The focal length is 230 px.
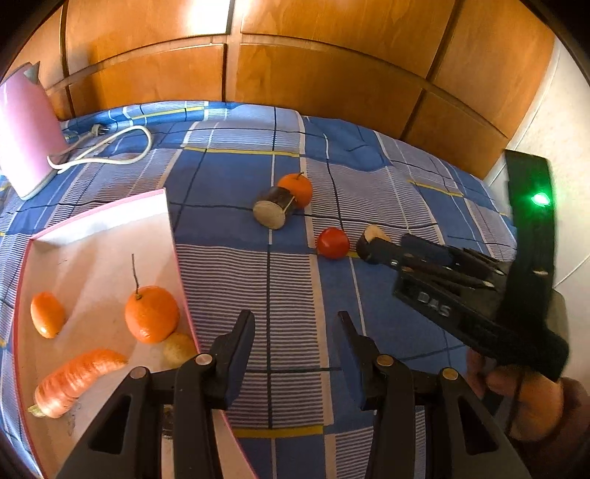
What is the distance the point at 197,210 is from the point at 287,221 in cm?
9.5

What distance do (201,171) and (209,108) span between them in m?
0.197

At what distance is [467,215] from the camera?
32.4 centimetres

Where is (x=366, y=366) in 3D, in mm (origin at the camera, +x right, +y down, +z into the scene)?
(27, 41, 74)

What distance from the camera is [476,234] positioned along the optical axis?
0.300m

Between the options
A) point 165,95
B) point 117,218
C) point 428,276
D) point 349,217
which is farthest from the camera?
point 165,95

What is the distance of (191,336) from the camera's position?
0.135m

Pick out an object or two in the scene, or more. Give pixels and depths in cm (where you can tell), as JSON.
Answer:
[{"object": "small pale potato", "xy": [179, 348], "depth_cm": 12.1}, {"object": "white wall", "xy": [568, 140]}, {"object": "white cord", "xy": [107, 147]}, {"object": "pink tray", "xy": [110, 258], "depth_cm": 16.1}, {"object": "carrot", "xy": [77, 381]}]

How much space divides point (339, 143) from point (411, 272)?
0.288 meters

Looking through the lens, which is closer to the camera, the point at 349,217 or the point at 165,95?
the point at 349,217

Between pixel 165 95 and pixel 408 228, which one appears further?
pixel 165 95

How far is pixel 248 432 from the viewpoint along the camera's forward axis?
11.7 centimetres

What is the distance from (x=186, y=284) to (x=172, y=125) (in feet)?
0.978

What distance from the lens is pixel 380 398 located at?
0.203 feet

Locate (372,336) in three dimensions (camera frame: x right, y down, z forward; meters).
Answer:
(0.067, 0.068, 0.175)

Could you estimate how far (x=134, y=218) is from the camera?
0.186 m

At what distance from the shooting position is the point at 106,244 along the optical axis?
0.167m

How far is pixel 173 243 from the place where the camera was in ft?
0.505
